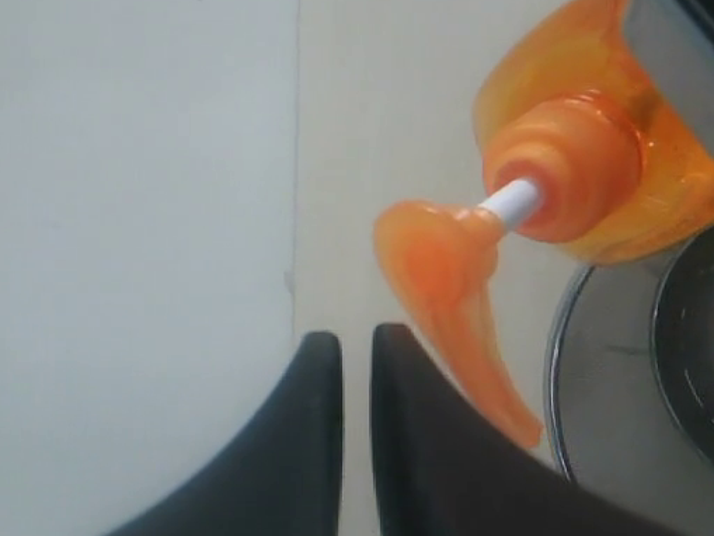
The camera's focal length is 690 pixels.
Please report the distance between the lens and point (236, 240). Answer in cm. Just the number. 41.0
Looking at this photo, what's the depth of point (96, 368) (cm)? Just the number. 40.2
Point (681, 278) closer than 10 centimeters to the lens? No.
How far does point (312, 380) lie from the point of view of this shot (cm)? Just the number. 10.1
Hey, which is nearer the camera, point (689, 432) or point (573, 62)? point (573, 62)
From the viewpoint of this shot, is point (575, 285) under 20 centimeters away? No.
